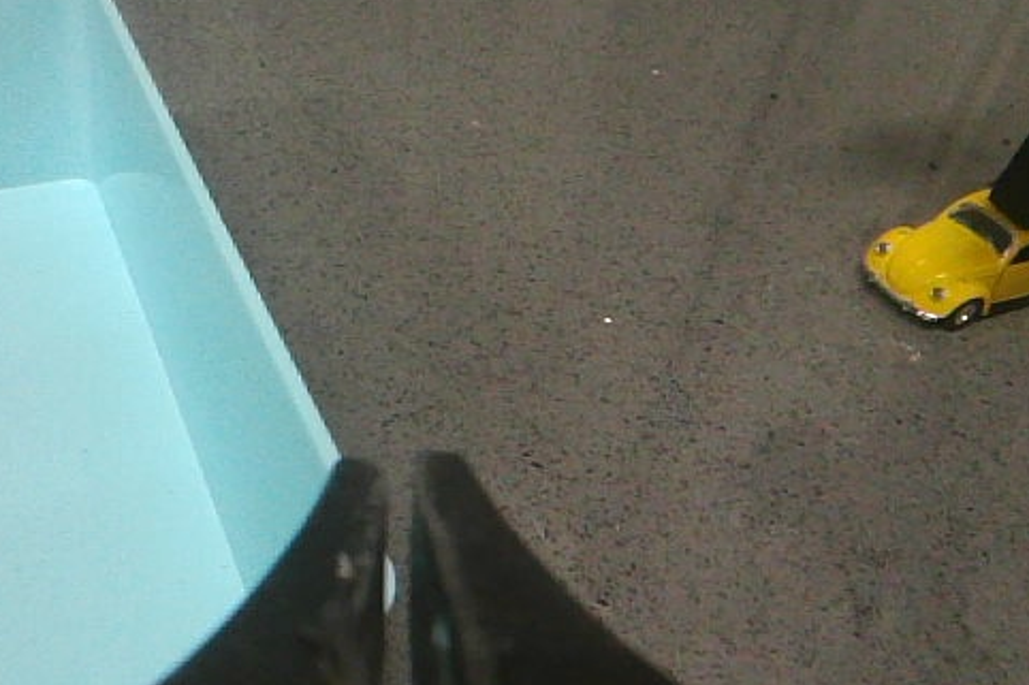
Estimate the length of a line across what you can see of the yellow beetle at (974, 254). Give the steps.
Real span ≈ 4.9 cm
Opposite edges: (958, 200), (992, 311)
Span in the image = sqrt((992 - 958)^2 + (311 - 200)^2) = 116 px
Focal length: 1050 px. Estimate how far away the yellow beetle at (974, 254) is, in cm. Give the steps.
Distance from the camera = focal length * real span / span in the image = 1050 * 4.9 / 116 = 44.4 cm
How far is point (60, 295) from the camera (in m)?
0.41
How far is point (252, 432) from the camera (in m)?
0.28
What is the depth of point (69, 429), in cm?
36.1
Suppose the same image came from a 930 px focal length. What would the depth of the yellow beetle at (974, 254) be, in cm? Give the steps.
Distance from the camera = focal length * real span / span in the image = 930 * 4.9 / 116 = 39.3 cm
